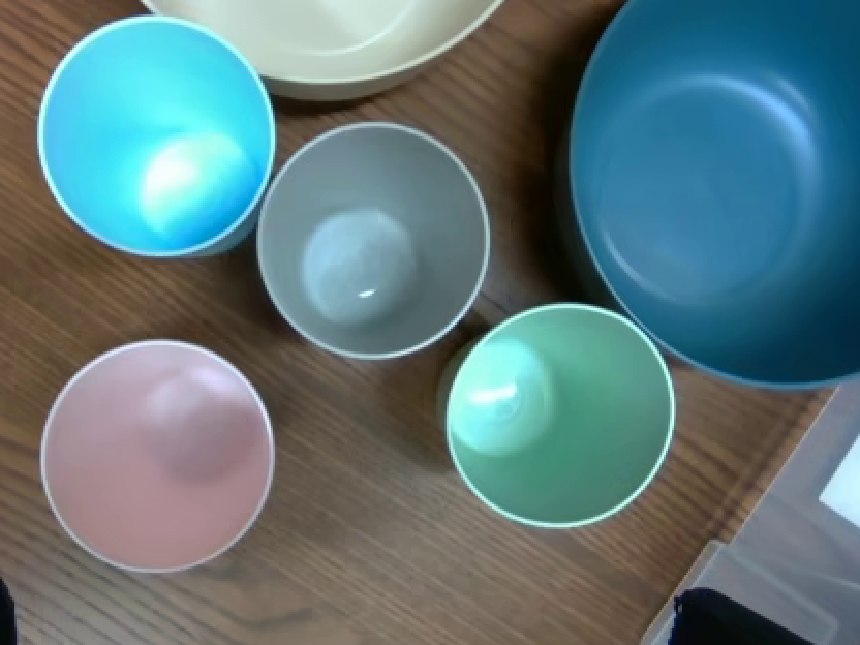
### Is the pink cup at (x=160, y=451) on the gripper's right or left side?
left

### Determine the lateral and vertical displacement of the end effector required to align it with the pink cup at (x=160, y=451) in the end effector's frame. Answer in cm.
8.3 centimetres left, 8.7 centimetres down

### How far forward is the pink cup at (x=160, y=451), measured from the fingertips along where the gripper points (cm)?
around 17.8 centimetres

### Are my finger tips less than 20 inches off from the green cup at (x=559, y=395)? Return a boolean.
true

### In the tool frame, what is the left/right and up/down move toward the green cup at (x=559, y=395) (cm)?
9.5 centimetres right, 7.0 centimetres down

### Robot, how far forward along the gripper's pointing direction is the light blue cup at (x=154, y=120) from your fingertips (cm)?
around 22.3 centimetres

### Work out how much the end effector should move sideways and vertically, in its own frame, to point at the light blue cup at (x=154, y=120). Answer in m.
0.080 metres left, 0.045 metres up

